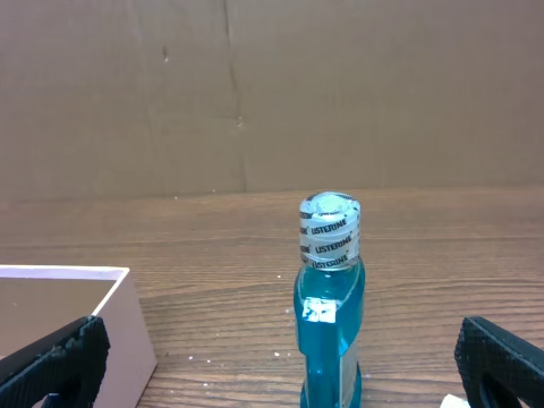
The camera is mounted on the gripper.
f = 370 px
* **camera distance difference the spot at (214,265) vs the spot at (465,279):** 6 cm
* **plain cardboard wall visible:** Yes
